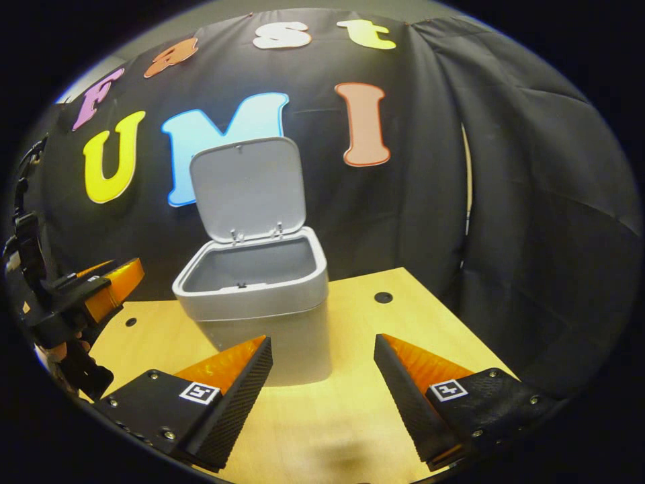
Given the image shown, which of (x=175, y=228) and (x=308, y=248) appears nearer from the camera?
(x=308, y=248)

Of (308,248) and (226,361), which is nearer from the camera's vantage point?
(226,361)

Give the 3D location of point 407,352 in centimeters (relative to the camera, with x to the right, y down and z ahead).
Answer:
(5.1, 7.4, 10.5)

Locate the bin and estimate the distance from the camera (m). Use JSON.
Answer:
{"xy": [266, 316], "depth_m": 0.242}

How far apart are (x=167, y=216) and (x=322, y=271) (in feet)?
1.625

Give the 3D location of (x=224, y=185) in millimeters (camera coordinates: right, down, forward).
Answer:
(-165, -110, 326)

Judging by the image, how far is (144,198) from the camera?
0.433 metres

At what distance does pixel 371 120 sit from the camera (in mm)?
503

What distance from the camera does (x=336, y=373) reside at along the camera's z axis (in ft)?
1.179

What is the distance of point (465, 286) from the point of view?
24.94 inches

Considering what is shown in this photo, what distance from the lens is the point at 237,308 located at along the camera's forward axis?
229mm

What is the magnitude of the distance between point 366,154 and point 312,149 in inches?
6.00

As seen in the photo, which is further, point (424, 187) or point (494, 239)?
point (424, 187)

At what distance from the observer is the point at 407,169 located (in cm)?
59.5

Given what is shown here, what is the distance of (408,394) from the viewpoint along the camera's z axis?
68mm

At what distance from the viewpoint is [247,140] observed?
0.974 feet

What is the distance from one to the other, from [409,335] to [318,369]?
237mm

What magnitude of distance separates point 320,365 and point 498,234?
610 mm

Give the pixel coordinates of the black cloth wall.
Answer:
(528, 202)
